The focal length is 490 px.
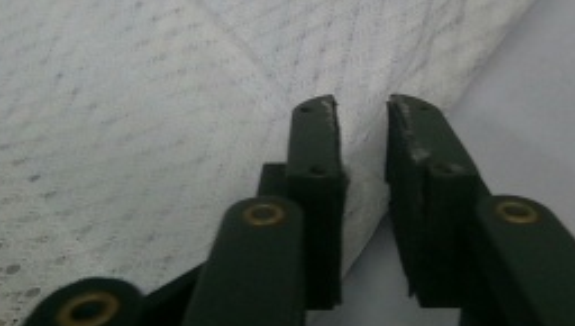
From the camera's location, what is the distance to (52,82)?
5.17 inches

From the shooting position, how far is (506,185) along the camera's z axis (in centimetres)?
10.6

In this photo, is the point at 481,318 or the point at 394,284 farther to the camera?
the point at 394,284

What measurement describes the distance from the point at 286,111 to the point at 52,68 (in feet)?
0.229

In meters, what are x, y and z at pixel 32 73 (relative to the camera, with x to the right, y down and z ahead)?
(-0.068, -0.024, 0.135)

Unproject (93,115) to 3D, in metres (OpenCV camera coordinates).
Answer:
(-0.046, -0.012, 0.121)

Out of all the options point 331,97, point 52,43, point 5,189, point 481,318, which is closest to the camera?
point 481,318

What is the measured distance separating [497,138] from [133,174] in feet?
0.270

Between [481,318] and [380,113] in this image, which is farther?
[380,113]

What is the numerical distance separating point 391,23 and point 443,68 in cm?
1.6

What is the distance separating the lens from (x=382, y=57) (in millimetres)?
105

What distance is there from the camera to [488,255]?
6.3 cm

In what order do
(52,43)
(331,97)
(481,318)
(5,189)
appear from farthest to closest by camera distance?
(52,43), (5,189), (331,97), (481,318)

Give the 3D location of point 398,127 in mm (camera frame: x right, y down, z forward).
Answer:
(20, -6, 86)

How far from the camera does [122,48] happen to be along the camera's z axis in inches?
5.06

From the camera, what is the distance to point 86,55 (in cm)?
13.2

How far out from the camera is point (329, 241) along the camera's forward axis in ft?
0.247

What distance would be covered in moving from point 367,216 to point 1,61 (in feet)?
0.371

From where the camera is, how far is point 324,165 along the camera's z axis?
7.6 centimetres

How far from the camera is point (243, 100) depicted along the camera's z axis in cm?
11.0

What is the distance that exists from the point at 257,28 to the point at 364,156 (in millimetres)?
45

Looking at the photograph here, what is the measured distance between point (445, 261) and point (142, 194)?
64 mm

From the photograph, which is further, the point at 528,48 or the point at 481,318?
the point at 528,48
